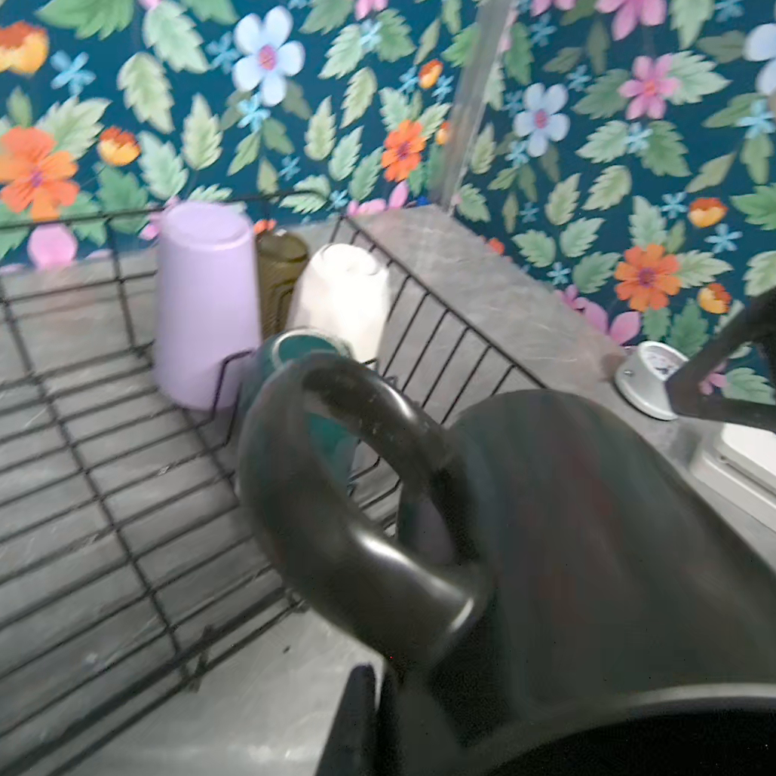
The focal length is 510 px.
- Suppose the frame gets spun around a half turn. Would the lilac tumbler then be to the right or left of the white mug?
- Right
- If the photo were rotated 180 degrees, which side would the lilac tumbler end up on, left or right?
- Right
